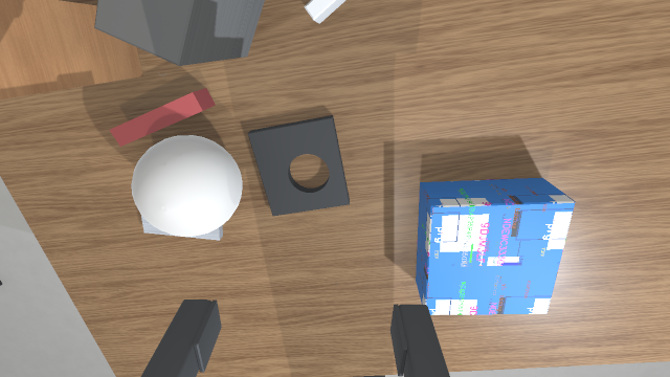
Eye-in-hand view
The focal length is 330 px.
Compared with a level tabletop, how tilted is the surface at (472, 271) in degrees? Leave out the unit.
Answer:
0
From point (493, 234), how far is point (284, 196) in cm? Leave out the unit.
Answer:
14.7
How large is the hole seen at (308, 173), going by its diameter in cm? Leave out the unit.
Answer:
3.0
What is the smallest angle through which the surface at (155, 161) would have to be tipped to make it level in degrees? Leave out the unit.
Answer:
50
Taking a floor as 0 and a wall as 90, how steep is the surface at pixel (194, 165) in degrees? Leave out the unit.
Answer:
53
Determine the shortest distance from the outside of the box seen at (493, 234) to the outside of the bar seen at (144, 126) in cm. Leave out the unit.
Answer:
15.6
